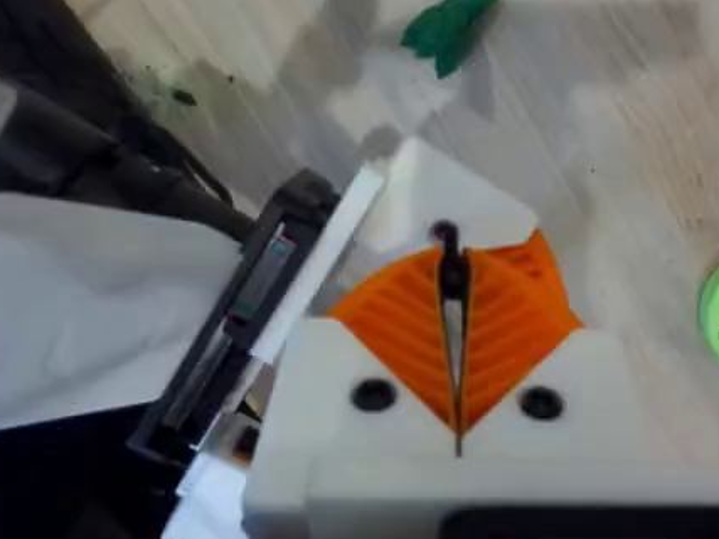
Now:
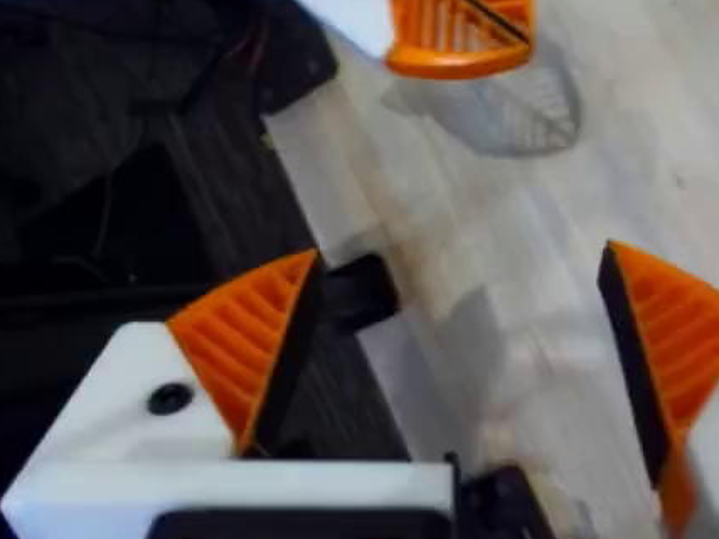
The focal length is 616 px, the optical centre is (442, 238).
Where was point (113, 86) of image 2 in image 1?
out of view
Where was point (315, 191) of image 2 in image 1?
hidden
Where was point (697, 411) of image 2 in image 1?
on the gripper
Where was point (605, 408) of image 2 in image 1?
hidden
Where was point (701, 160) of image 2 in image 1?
[623, 321]
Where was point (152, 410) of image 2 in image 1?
on the gripper
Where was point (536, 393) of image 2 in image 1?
hidden
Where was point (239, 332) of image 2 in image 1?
on the gripper
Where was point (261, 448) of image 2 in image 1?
on the gripper
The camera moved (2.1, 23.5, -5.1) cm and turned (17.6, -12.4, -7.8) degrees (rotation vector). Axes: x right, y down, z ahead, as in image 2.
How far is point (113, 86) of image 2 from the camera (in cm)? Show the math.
In image 1: out of view, so can't triangulate
Depth ≈ 147.8 cm
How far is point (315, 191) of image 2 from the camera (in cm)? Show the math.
In image 1: hidden, so can't triangulate
Depth ≈ 45.1 cm
